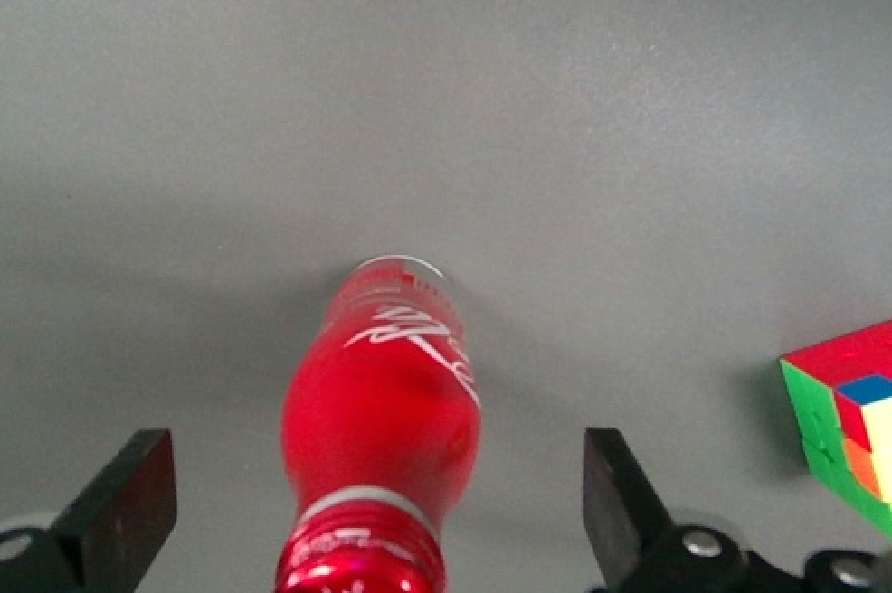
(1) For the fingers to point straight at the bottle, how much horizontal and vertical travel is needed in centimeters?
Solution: right: 0.2, up: 0.8
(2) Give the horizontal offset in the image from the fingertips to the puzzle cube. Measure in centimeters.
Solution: right: 17.6
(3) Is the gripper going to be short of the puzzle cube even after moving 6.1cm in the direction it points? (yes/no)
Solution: Yes
